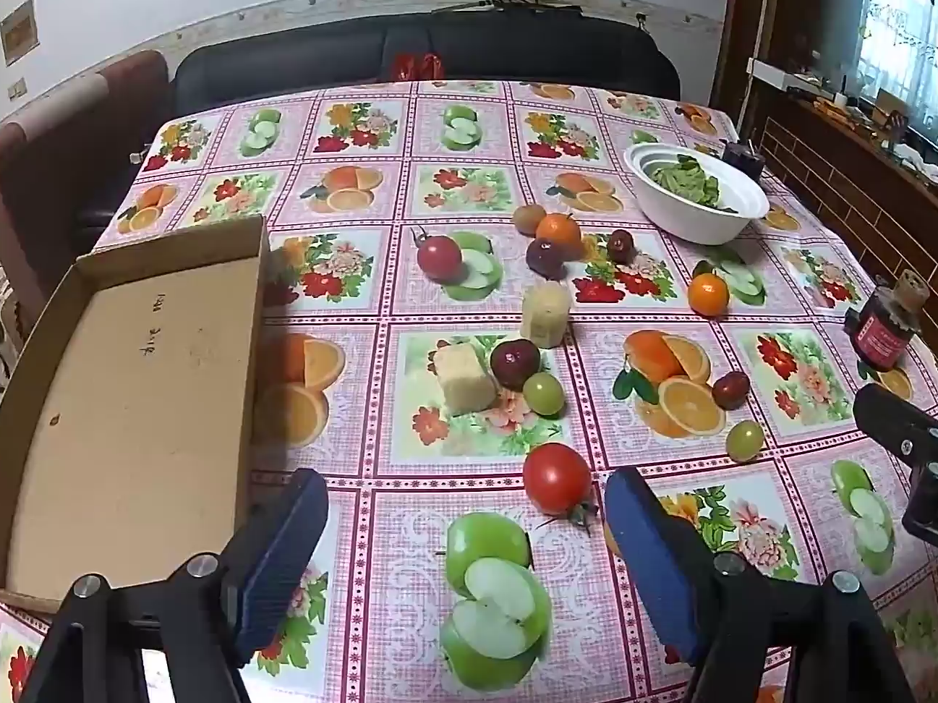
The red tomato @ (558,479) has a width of 0.031 m.
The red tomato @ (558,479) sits 0.194 m from the camera.
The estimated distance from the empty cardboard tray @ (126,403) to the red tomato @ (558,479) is 0.270 m.
